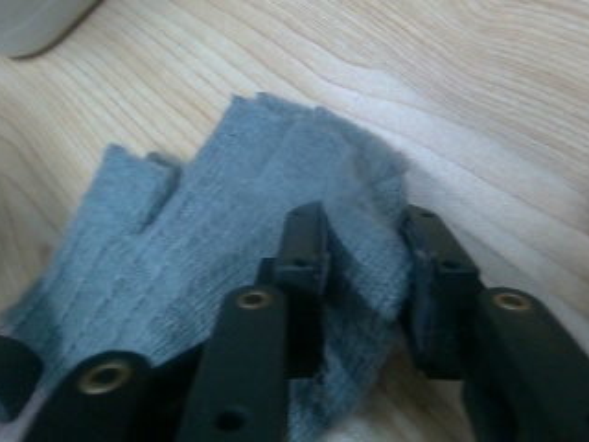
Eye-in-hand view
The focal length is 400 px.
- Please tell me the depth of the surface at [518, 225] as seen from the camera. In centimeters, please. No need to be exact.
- around 11 centimeters
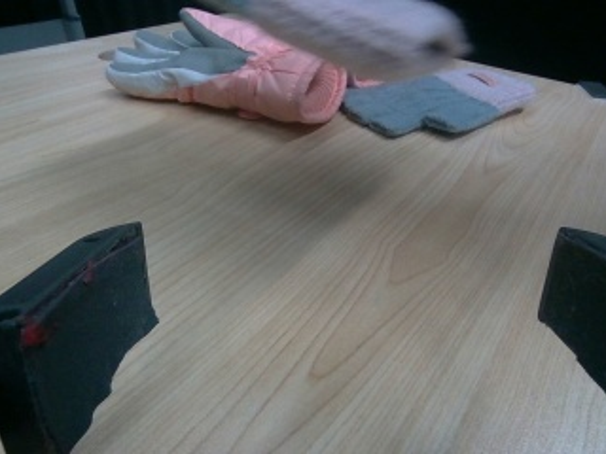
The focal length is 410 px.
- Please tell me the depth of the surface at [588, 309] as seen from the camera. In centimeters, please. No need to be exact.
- around 8 centimeters
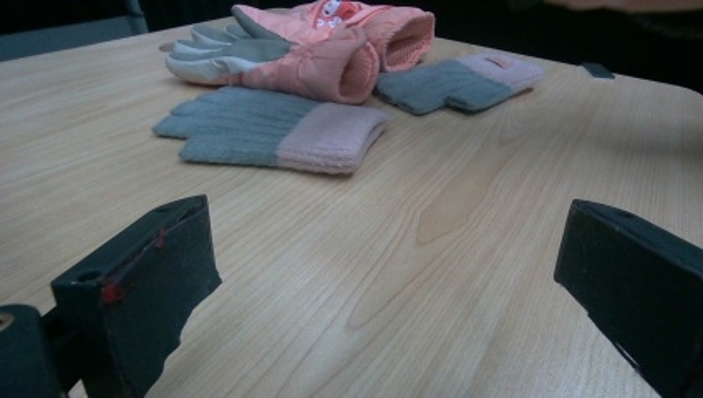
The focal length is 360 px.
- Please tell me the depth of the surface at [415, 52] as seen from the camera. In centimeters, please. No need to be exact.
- around 38 centimeters
